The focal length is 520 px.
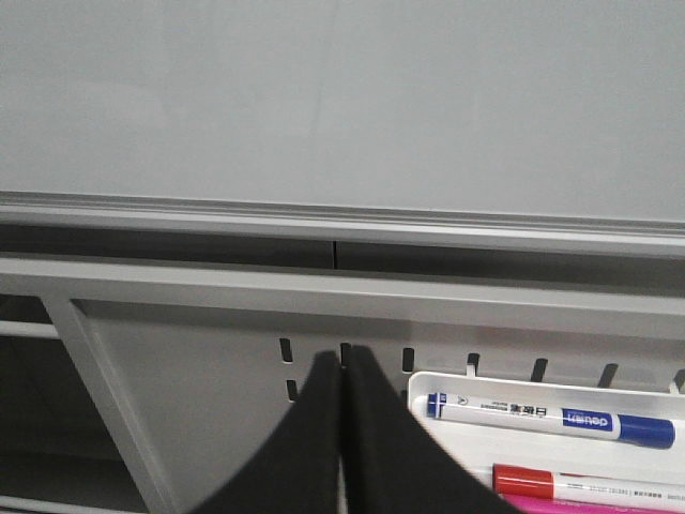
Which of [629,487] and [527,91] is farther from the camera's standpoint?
[629,487]

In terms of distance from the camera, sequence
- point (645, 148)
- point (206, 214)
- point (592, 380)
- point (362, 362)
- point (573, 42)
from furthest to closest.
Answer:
point (592, 380) → point (206, 214) → point (645, 148) → point (573, 42) → point (362, 362)

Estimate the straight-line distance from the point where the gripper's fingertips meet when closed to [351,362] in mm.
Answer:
15

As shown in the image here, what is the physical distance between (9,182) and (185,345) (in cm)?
14.8

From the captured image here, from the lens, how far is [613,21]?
0.698 ft

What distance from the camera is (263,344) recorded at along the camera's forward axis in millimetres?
360

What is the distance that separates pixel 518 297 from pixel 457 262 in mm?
40

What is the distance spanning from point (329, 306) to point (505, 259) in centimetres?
10.8

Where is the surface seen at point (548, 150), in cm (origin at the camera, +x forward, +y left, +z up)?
(24.8, -9.5, 4.5)

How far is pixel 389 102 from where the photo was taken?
0.243 m

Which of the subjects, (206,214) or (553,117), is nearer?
(553,117)

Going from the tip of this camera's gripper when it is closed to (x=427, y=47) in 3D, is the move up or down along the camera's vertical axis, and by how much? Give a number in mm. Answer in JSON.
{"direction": "up", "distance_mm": 117}

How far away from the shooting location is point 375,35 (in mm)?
226

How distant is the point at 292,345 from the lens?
14.07 inches

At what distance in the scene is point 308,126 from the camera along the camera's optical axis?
25.5 centimetres

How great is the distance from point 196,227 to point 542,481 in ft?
0.788

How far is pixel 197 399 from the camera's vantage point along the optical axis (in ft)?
1.327

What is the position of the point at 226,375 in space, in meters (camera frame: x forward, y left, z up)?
(0.384, 0.088, -0.094)

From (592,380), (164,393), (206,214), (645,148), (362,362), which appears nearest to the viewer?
(362,362)

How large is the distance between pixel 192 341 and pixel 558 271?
9.51 inches

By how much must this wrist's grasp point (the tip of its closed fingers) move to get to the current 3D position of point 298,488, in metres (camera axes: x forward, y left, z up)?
(-0.051, 0.007, 0.001)

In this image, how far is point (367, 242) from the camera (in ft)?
0.959

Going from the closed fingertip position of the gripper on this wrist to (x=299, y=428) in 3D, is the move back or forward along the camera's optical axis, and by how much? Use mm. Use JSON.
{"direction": "back", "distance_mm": 36}

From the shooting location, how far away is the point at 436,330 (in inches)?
13.22

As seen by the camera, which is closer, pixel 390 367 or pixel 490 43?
pixel 490 43

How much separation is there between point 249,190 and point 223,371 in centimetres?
16.1

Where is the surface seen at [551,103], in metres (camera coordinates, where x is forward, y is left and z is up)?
(0.235, -0.091, 0.063)
